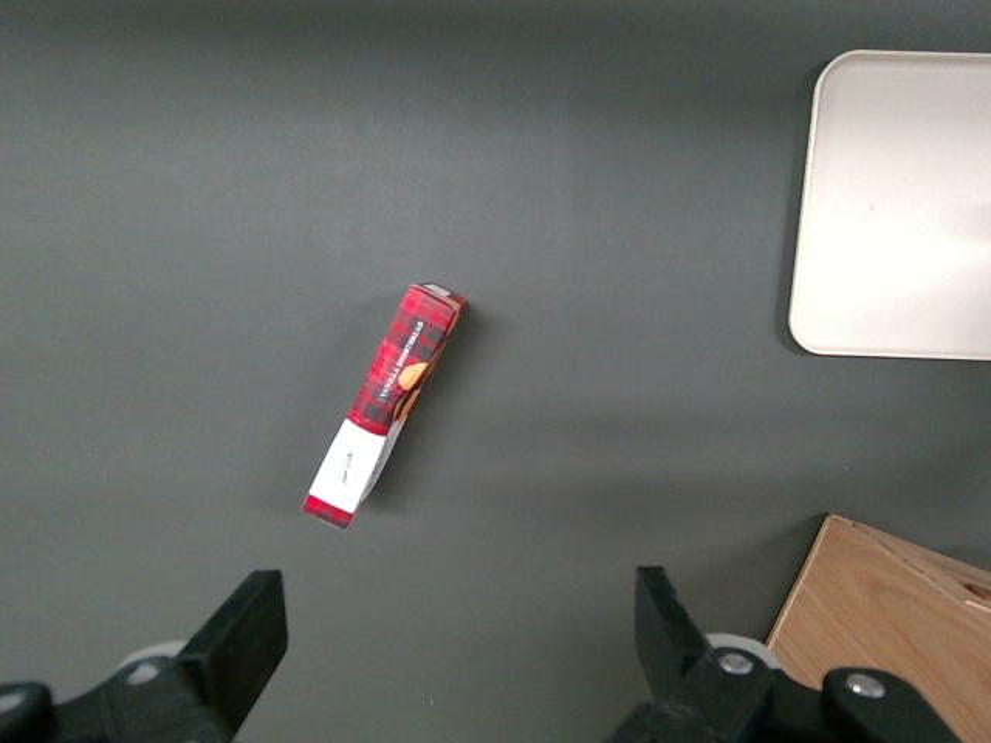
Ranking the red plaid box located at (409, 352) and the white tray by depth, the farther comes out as the white tray.
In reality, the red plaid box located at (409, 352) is 4.4 centimeters wide.
